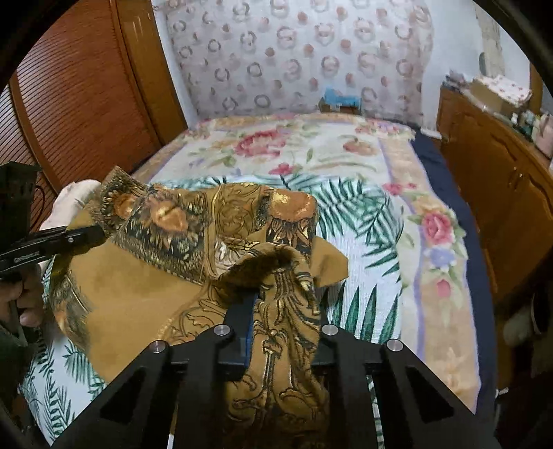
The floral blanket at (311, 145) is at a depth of 32 inches.
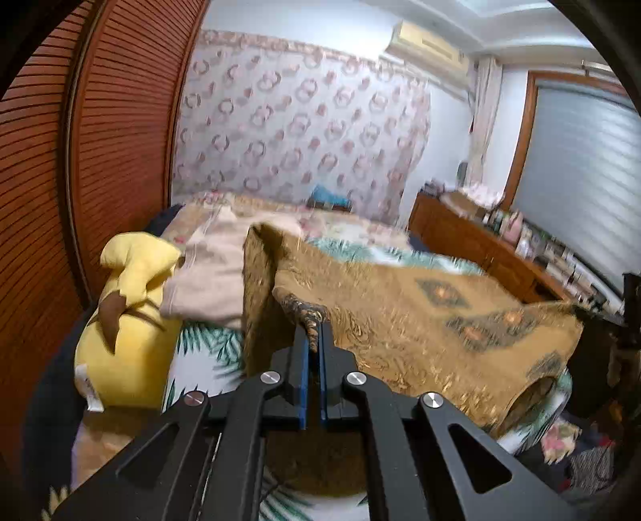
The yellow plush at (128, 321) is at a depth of 11 inches.
